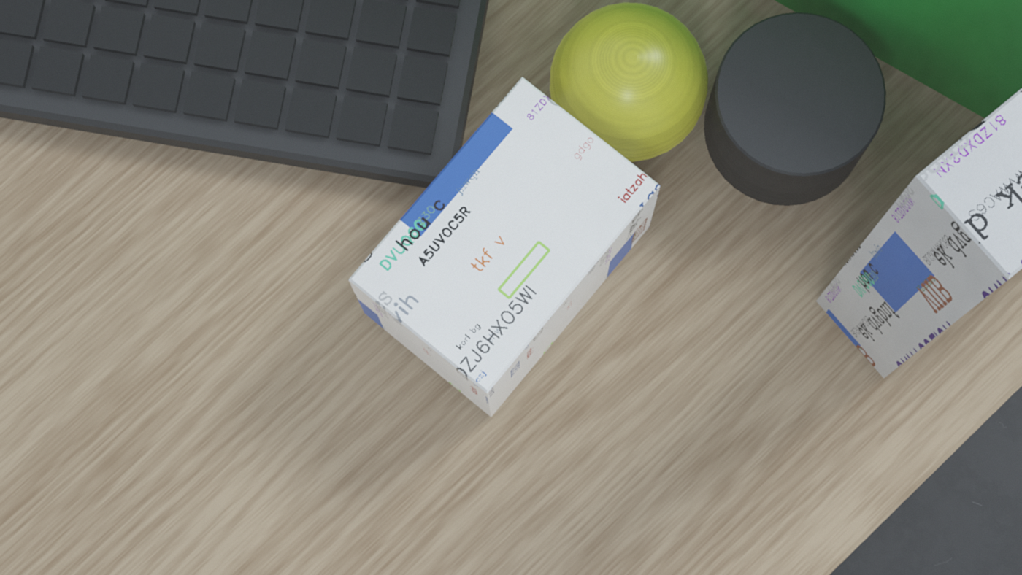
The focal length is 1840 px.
- Tell me the width of the box located at (506, 246) in the real world.
A) 9.9 cm B) 6.3 cm
- A
- Tell me how wide the ball located at (631, 78) is.
A) 1.6 cm B) 3.0 cm C) 5.5 cm D) 10.1 cm
- C
- Looking at the picture, what's the actual width of the cylinder located at (793, 108)?
A) 5.9 cm B) 40.6 cm C) 11.2 cm D) 21.3 cm
- A
- what is distance of the cylinder located at (793, 108) to the camera
A) 30.9 cm B) 64.3 cm
- B
